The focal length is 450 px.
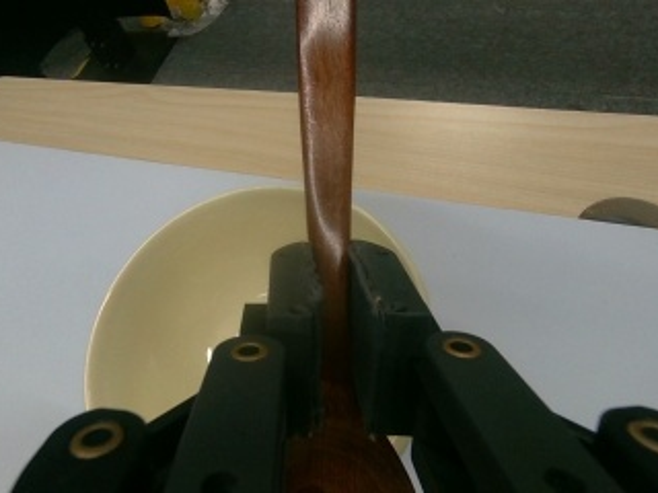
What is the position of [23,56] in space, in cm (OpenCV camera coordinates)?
(-86.7, -54.1, 118.6)

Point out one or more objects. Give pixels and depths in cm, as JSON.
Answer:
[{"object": "wooden spoon", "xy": [327, 114], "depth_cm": 9.4}, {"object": "cream bowl", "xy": [194, 298], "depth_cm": 19.2}]

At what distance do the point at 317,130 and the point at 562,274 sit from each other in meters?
0.164

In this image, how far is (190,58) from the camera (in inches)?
55.84

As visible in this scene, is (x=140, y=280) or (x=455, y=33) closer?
(x=140, y=280)

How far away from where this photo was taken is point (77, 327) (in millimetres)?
238

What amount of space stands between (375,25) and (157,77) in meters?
0.703

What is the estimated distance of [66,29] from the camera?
1.320 meters

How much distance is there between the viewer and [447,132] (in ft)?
0.954

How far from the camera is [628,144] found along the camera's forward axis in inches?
10.47

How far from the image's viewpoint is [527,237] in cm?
22.3

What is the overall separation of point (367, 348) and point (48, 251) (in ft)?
0.861

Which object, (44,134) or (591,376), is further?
(44,134)

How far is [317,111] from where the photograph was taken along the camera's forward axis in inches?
3.68

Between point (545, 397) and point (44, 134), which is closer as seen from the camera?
point (545, 397)

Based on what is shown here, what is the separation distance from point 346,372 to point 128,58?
1639mm

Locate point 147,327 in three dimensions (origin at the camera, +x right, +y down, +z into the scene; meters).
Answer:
(-0.074, 0.033, 0.174)

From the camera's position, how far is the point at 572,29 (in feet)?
3.923
